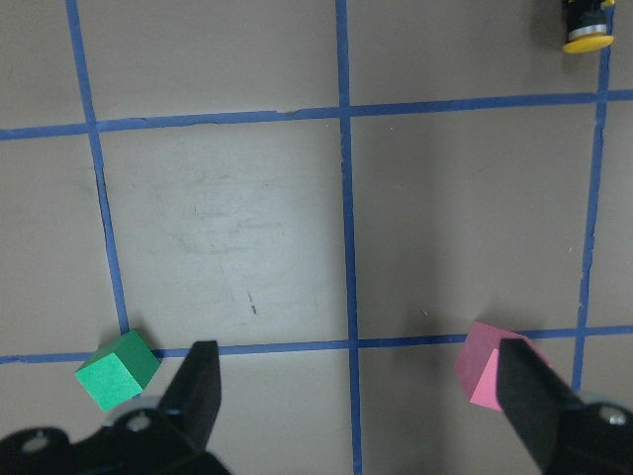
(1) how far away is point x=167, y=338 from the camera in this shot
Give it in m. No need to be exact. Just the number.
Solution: 0.49
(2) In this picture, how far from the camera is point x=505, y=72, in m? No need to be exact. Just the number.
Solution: 0.42
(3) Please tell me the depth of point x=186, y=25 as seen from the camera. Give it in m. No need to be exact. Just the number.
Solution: 0.41
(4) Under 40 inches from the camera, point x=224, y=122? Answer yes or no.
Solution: yes
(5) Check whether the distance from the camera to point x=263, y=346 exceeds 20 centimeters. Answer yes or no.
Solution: yes
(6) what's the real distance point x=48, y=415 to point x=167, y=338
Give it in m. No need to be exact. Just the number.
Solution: 0.17
